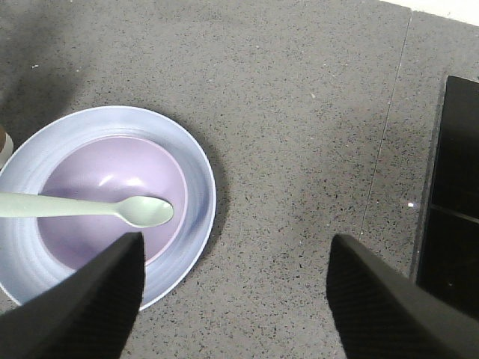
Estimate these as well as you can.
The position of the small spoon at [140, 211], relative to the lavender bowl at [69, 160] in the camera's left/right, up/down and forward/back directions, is 2.6 in to the right, 2.0 in down and 0.4 in forward.
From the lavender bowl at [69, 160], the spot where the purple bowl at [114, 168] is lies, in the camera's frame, 1.3 in to the right, 0.3 in down and 1.1 in forward.
